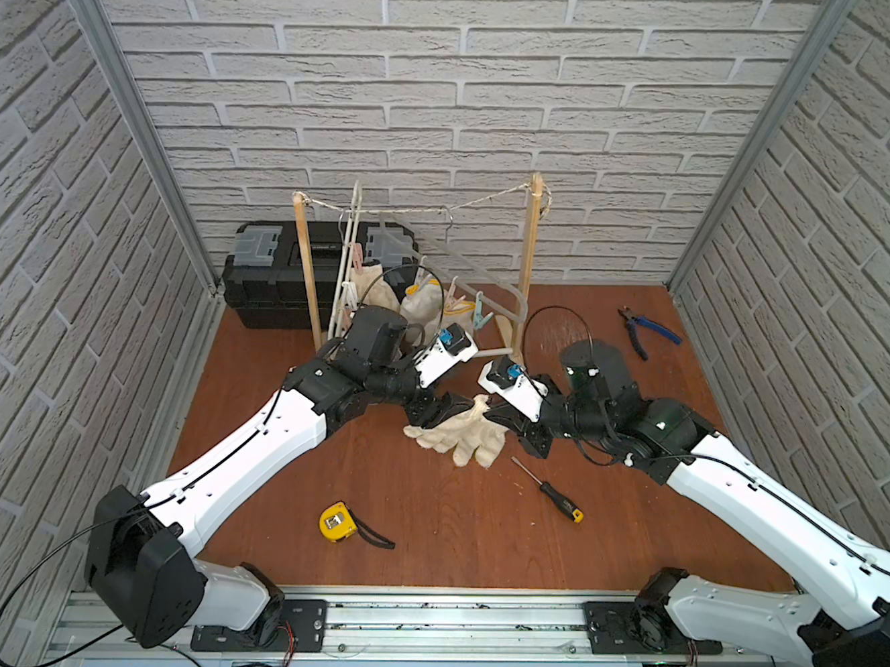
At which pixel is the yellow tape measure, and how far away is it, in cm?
(337, 521), 83.2 cm
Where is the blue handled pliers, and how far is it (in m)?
(633, 321), 1.147 m
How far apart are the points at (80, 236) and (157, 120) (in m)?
0.313
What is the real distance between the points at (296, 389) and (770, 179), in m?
0.975
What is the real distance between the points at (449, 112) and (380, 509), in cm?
75.5
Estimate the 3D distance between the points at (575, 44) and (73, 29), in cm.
82.3
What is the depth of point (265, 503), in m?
0.882
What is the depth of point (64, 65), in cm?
74.8
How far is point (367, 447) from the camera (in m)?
0.951
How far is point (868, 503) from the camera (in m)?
0.729
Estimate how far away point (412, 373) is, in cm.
66.0
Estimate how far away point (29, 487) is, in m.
0.688
